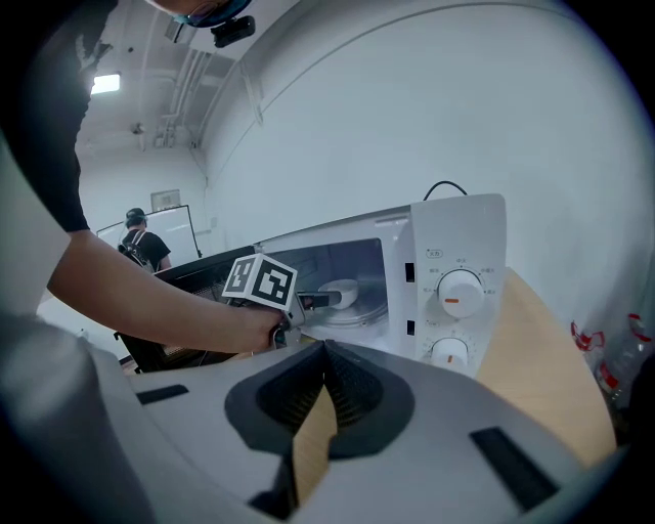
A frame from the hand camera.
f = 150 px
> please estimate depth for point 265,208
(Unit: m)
1.137 m
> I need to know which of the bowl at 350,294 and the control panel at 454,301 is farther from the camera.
the bowl
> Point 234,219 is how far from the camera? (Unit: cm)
151.1 cm
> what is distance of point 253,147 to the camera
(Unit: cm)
103.3 cm
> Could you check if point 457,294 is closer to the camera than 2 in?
no
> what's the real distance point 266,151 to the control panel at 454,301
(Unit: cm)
132.7 cm
